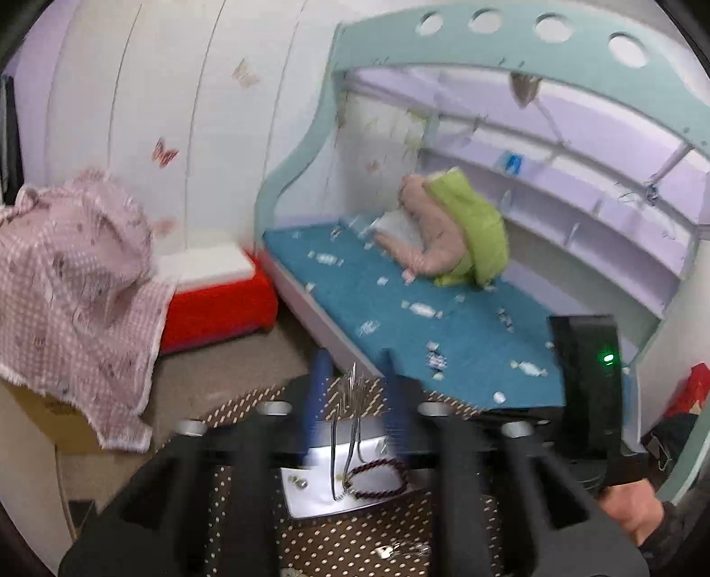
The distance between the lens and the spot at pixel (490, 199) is 1.51 m.
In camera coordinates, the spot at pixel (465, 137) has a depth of 1.56 m.
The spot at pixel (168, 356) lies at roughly 1.06 m from the camera.
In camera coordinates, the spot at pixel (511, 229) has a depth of 1.47 m.
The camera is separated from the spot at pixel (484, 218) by 1.25 m.
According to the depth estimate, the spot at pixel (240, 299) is 1.15 m from the camera.
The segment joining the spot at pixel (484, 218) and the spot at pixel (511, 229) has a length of 0.37 m.
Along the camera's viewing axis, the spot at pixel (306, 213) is 1.55 m out.
